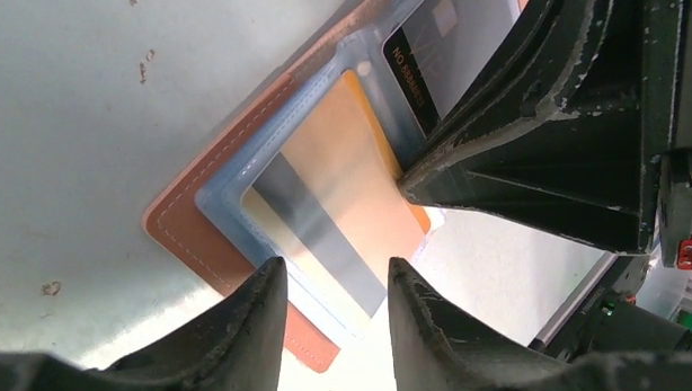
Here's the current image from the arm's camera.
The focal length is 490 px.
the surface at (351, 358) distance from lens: 20.8 cm
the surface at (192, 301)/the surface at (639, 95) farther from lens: the surface at (192, 301)
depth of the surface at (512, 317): 30.9 cm
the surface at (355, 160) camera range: 16.0 cm
